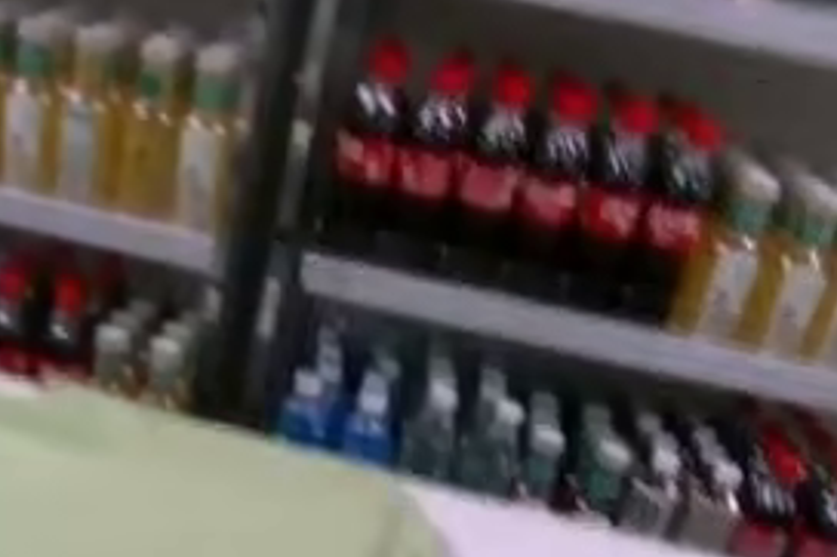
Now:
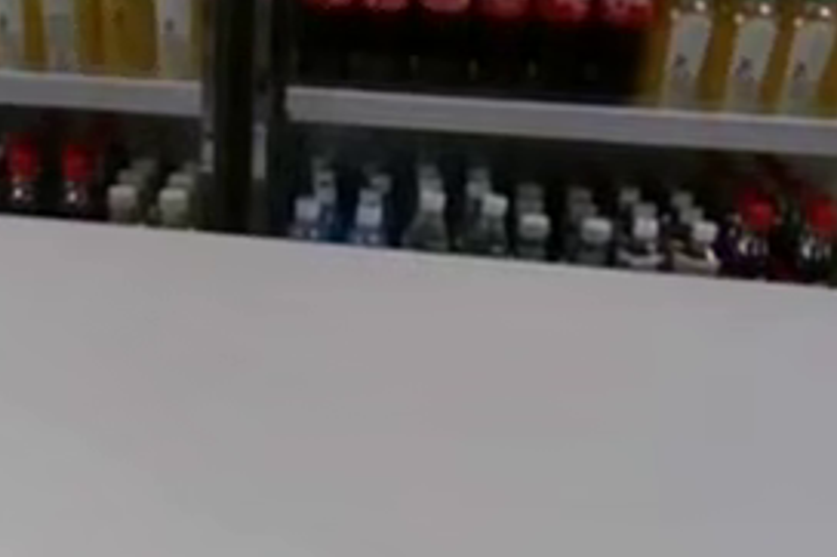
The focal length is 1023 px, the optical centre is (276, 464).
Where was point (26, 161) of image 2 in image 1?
[16, 285]
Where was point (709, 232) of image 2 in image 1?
[731, 475]
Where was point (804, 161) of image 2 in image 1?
[833, 414]
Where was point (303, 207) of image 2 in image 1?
[303, 381]
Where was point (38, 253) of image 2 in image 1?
out of view
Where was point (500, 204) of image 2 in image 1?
[514, 412]
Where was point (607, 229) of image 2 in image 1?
[625, 457]
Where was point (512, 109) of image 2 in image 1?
[541, 316]
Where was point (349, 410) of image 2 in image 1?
out of view
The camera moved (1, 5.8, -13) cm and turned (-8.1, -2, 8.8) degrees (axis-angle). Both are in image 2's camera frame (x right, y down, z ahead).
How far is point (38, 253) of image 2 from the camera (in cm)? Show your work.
Match in image 1: out of view, so can't triangulate
Depth by eye: about 62.0 cm
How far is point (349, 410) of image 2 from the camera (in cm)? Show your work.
Match in image 1: out of view, so can't triangulate
Depth by eye: about 48.0 cm
